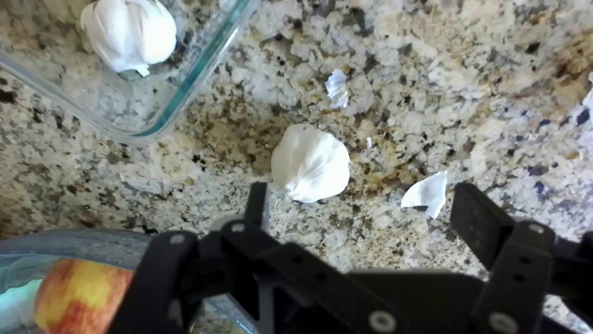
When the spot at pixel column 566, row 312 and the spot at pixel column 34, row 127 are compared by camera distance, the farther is the spot at pixel column 566, row 312.
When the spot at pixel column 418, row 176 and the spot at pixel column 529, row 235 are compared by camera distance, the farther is the spot at pixel column 418, row 176.
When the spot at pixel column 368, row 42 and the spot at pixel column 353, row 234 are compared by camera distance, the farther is the spot at pixel column 353, row 234.
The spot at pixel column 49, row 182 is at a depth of 298 mm.
